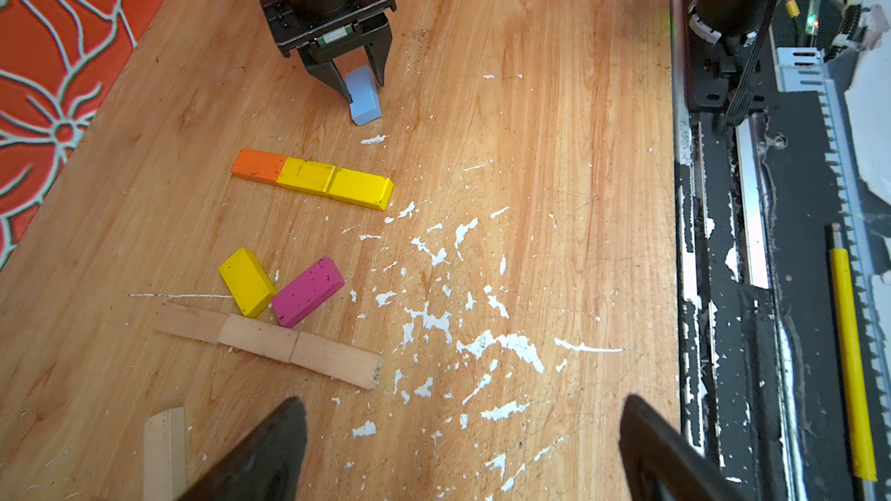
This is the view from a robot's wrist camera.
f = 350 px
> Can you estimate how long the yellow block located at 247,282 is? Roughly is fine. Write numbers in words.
sixty-three millimetres
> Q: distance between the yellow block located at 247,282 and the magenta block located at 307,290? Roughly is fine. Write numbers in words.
sixty-four millimetres
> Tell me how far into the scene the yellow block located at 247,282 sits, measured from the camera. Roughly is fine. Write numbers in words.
three hundred twenty-five millimetres
